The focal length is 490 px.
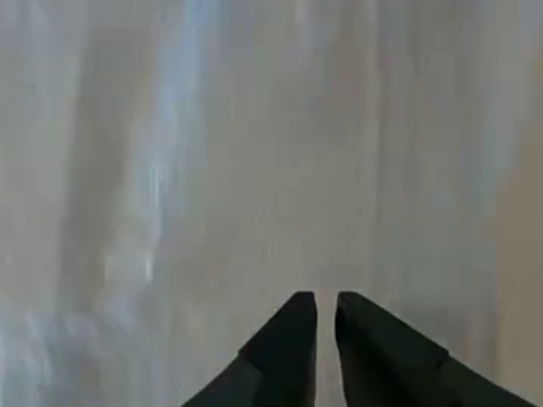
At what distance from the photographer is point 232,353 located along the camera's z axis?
0.145 m

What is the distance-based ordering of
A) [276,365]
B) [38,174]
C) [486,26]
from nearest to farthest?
[276,365] < [38,174] < [486,26]

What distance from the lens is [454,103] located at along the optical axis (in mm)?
170

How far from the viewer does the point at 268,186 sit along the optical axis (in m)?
0.156

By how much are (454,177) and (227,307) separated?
87 millimetres

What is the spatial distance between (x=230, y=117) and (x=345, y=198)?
0.045 meters

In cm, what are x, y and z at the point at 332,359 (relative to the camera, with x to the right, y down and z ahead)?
(1.9, 4.8, 14.9)

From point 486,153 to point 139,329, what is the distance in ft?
0.419

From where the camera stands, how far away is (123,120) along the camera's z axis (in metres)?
0.154

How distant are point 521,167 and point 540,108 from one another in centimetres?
2.4

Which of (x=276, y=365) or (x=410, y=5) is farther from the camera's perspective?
(x=410, y=5)

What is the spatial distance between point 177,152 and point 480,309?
11.0cm

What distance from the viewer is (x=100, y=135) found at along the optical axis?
5.98 inches

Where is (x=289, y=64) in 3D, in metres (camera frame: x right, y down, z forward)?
(0.006, -0.046, 0.164)

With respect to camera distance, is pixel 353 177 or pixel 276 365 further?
pixel 353 177

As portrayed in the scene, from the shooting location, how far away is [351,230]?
0.157m

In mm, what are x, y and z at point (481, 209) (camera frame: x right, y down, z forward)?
(71, 2, 164)

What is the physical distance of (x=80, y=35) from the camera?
0.157 meters

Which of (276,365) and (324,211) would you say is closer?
(276,365)

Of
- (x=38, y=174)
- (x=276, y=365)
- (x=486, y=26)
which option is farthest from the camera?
(x=486, y=26)

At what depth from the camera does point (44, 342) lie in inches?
5.48

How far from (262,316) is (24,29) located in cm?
11.5

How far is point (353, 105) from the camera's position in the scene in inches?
6.48
